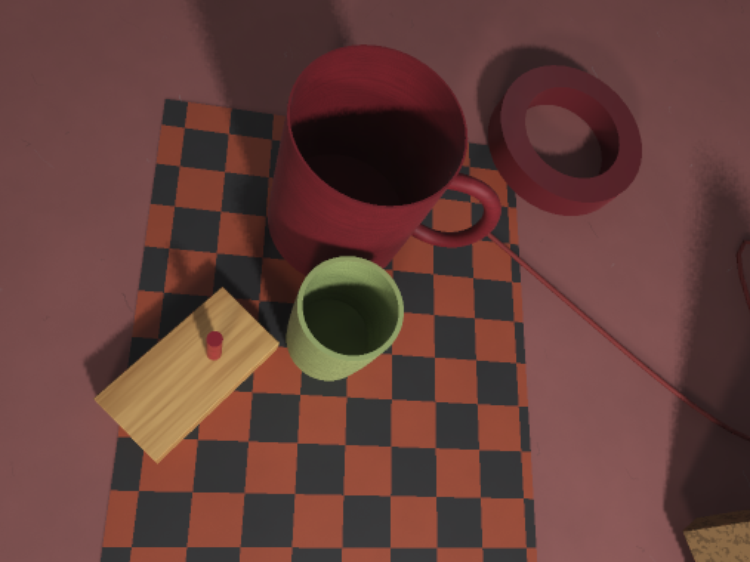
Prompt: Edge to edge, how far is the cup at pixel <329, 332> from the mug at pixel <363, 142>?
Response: 7mm

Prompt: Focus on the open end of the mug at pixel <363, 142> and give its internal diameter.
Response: 91mm

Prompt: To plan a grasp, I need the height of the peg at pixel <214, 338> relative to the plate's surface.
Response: 35mm

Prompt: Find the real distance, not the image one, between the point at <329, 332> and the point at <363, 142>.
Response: 126mm

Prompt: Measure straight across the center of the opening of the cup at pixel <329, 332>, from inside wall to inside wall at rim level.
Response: 52mm

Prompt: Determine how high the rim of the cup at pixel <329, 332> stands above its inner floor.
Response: 66mm

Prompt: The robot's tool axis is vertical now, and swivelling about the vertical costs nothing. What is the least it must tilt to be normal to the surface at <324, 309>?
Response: 0°

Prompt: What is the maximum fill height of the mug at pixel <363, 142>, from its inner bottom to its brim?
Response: 115mm

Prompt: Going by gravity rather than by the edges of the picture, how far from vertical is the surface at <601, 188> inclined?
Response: 90°

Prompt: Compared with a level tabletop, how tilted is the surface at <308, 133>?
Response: 90°

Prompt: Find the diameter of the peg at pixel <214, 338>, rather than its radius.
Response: 8mm

